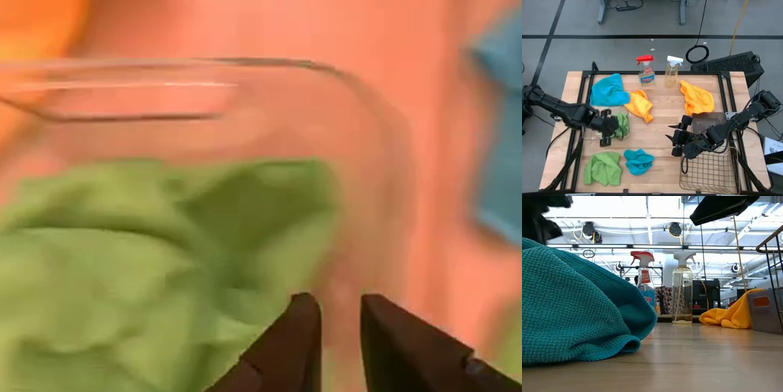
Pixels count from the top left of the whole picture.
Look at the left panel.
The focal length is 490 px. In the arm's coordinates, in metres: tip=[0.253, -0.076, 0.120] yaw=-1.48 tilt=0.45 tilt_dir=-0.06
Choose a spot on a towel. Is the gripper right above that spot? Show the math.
Towel: pixel (152, 281)
Where the gripper would land: (293, 305)
Error right in the picture: about -0.055 m
Error up in the picture: about 0.010 m
Picture right, in the arm's axes = (cos(yaw), sin(yaw)) = (cos(-1.48), sin(-1.48)) = (0.091, -0.996)
Picture up, in the arm's axes = (-sin(yaw), cos(yaw)) = (0.996, 0.091)
Move = error right * picture right + error up * picture up = -0.055 * (0.091, -0.996) + 0.010 * (0.996, 0.091) = (0.005, 0.056) m
New position = tip + move = (0.253, -0.076) + (0.005, 0.056) = (0.258, -0.020) m
Distance to move = sqrt(0.005^2 + 0.056^2) = 0.056 m
Lined up (within 0.02 m)? 0.056 >= 0.02, so no
